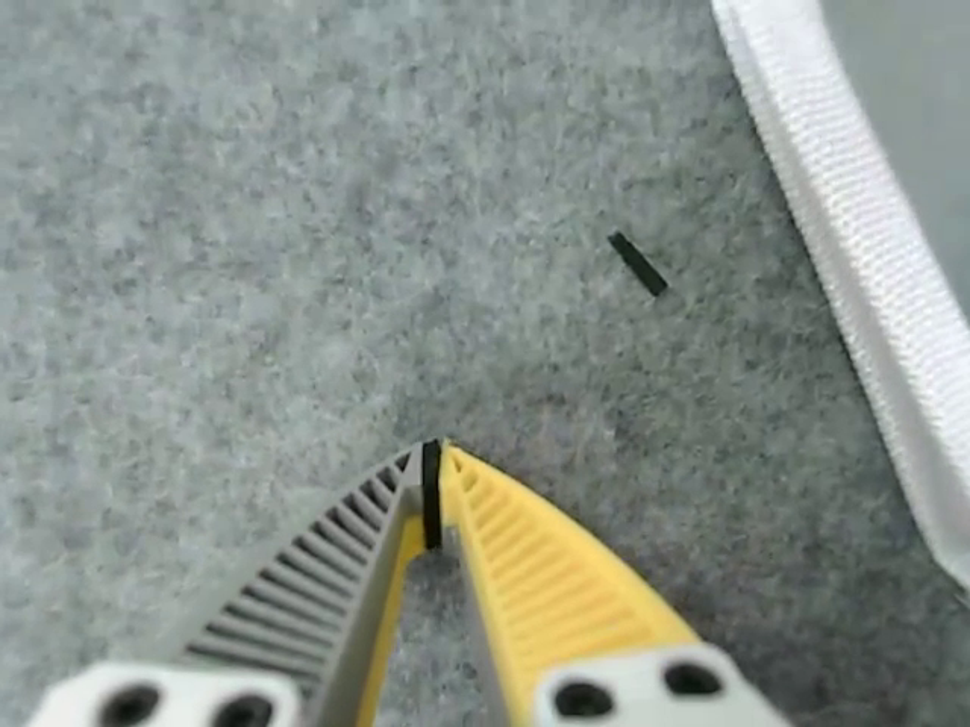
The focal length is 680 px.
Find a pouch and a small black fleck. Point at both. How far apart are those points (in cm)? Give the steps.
Pouch: at (849, 241), depth ≈ 9.6 cm
Small black fleck: at (637, 262), depth ≈ 11.6 cm
Gap across the image ≈ 2.4 cm
Depth gap = 11.6 - 9.6 = 2.0 cm
Distance = √(gap across the image² + depth gap²) = √(2.4² + 2.0²) = 3.1 cm
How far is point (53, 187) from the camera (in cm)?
11.7
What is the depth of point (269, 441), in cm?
12.0
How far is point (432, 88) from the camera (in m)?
0.116
